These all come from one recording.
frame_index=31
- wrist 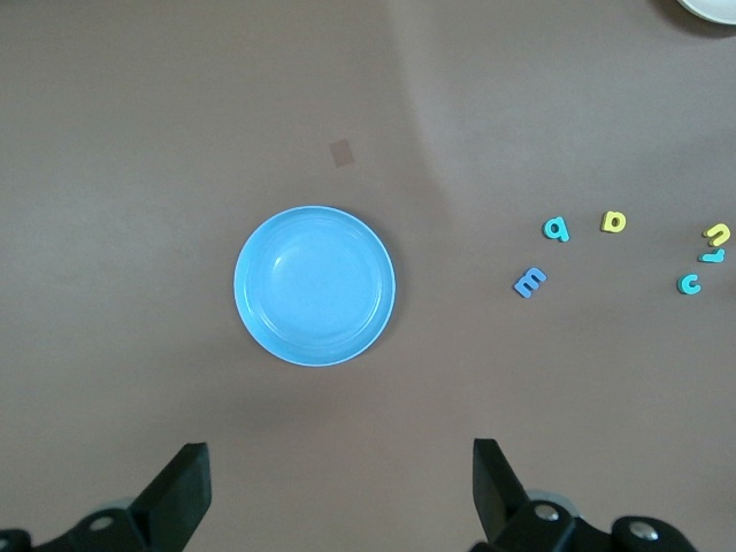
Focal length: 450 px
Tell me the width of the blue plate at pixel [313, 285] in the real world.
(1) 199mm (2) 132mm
(1)
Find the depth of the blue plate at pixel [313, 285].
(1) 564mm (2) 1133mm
(1)
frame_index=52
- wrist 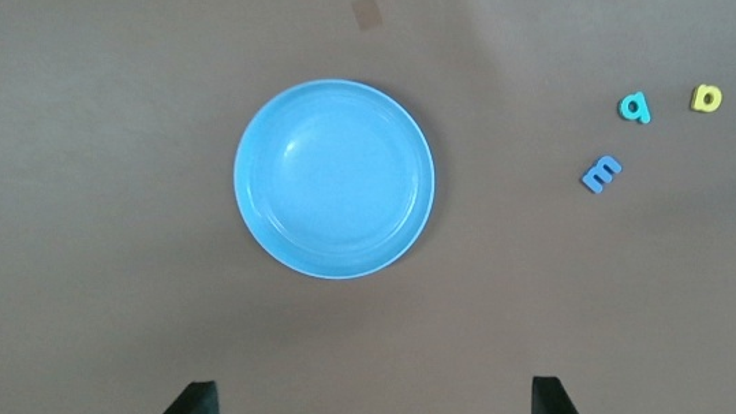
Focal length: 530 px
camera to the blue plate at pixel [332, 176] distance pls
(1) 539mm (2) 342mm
(1)
